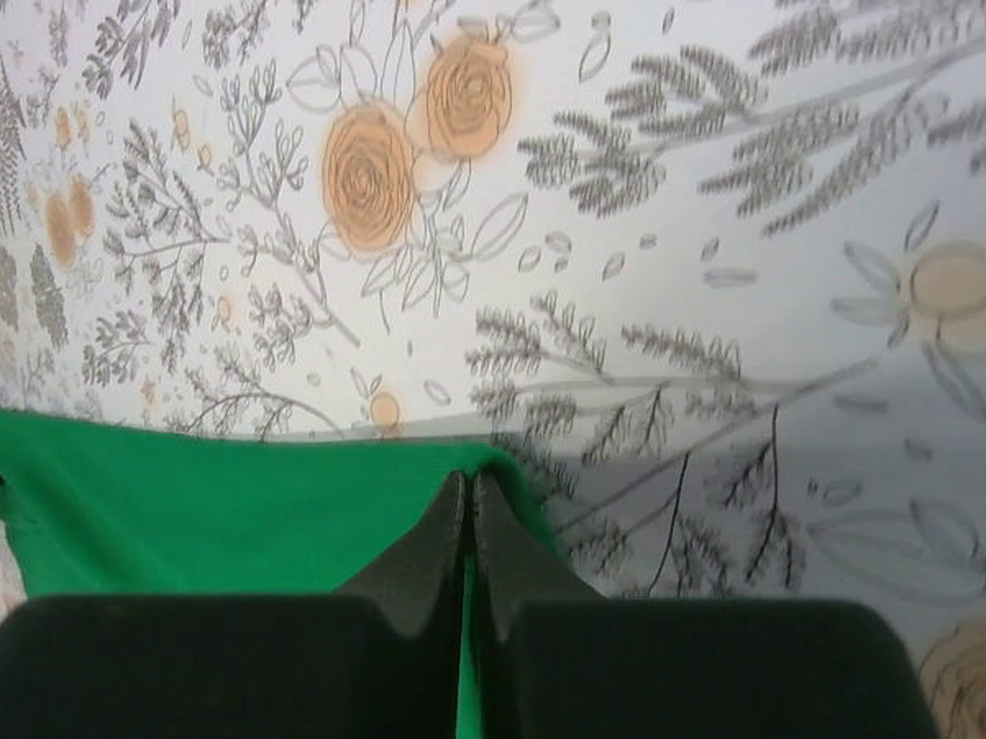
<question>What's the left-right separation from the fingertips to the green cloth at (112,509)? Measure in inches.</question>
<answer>8.1 left</answer>
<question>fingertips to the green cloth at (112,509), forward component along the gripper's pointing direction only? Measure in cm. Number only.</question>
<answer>10.4</answer>
